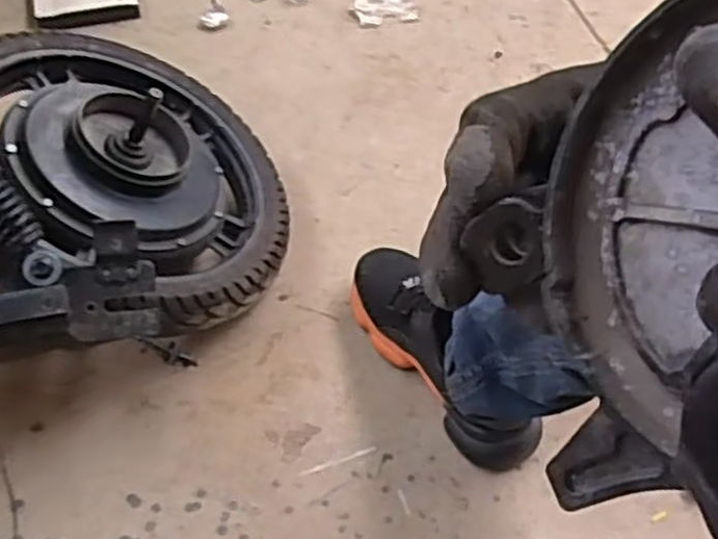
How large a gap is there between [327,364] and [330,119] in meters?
0.42

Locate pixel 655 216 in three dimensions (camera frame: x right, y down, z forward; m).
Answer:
(0.078, -0.014, 0.209)

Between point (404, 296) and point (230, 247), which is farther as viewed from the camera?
point (230, 247)

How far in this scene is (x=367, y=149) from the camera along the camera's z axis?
1.07 metres

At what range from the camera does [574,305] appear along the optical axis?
0.23 m

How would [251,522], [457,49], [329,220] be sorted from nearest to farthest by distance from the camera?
[251,522]
[329,220]
[457,49]

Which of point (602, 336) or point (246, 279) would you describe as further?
point (246, 279)

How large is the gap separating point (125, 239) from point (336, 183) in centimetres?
39.2

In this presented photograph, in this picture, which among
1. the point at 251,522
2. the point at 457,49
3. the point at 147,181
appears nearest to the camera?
the point at 251,522

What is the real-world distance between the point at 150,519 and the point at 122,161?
354 millimetres

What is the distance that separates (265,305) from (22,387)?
25.9 centimetres

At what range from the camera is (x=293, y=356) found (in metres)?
0.84

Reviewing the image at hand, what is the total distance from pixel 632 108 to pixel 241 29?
3.744ft

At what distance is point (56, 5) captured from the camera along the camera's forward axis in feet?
4.20

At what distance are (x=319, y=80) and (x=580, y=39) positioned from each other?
16.57 inches

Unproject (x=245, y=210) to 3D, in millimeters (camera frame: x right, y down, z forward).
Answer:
(-129, -66, 919)

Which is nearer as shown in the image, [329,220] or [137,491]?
[137,491]

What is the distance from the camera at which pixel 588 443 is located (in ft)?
0.70

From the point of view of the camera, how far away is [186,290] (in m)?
0.77

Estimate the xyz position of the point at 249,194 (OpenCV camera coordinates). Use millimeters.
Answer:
(-125, -86, 929)

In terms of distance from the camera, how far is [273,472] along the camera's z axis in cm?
74.5

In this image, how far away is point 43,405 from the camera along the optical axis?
31.48 inches

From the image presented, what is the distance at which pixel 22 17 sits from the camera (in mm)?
1316
